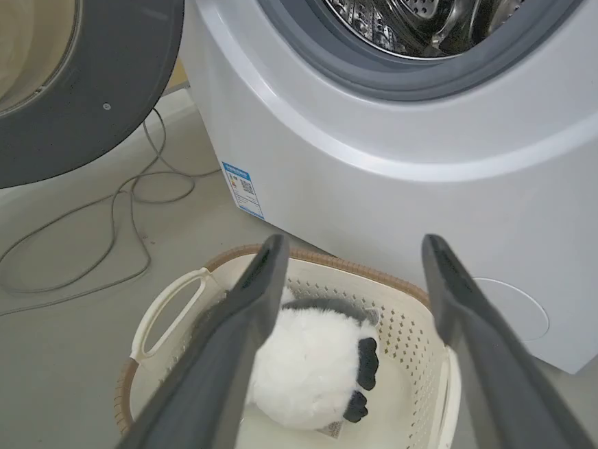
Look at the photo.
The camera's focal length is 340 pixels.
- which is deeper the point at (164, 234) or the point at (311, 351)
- the point at (164, 234)
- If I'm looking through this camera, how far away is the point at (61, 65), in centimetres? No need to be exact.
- approx. 36 cm
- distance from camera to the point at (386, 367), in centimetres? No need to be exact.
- approx. 41 cm
